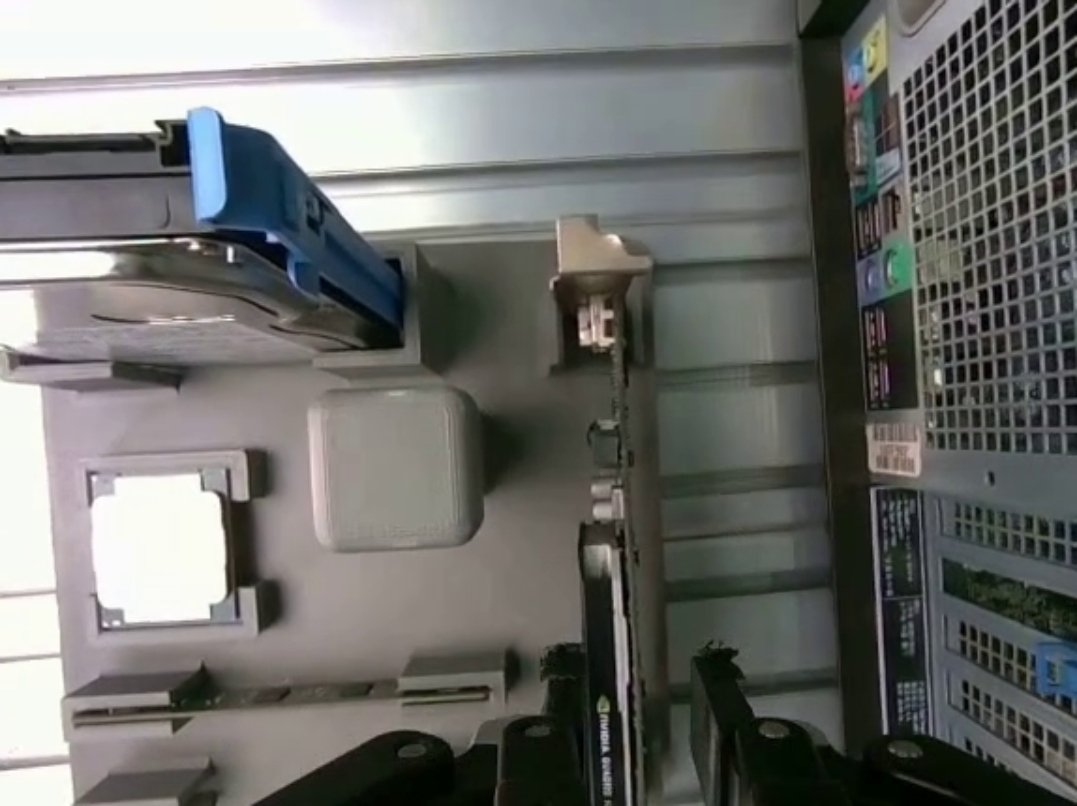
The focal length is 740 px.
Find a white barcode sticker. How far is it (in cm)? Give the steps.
Position in the image: (894, 441)
Opposite edges: (894, 422), (894, 475)
Size in pixels = 475 - 422 = 53 px
Real size ≈ 1.7 cm
Depth = focal length × real size / size in pixels = 740 × 1.7 / 53 = 23.7 cm
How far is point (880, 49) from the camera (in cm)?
22.8
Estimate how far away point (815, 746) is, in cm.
10.2
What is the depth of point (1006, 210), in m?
0.177
